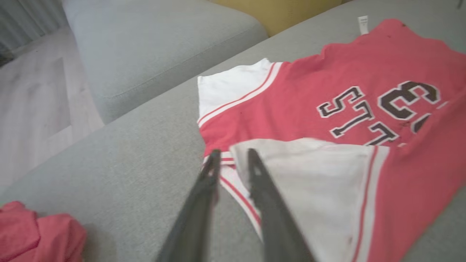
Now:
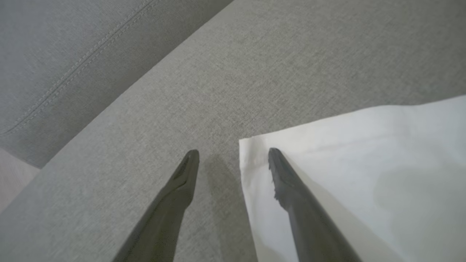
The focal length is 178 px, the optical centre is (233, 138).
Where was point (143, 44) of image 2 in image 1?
[195, 70]
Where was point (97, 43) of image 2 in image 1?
[174, 64]
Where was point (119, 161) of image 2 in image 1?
[186, 90]
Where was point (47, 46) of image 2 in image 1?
[149, 62]
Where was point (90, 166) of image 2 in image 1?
[172, 93]
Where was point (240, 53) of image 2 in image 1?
[239, 62]
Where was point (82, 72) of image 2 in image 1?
[163, 76]
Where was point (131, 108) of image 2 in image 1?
[191, 79]
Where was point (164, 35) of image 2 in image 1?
[206, 67]
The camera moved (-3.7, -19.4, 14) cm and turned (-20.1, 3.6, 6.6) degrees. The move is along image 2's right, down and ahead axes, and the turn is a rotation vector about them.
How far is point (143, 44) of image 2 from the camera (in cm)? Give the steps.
Match in image 1: (195, 70)
Lens distortion: small
Without the rotation = (195, 70) rotated by (20.1, -3.6, -6.6) degrees = (159, -12)
Shift in y = -12 - 44 = -56 px
Pixels from centre = -12 - 138 = -150 px
Depth = (focal length * move down - pixels from centre * move ahead) / shift = (178 * (-19.4) - (-150) * 14) / (-56) = (-3453.2 - (-2100)) / (-56) = -1353.2 / (-56) = 24.2 cm
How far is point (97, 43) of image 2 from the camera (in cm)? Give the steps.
Match in image 1: (174, 64)
Lens distortion: too large to triangulate
Estimated depth: about 21.7 cm
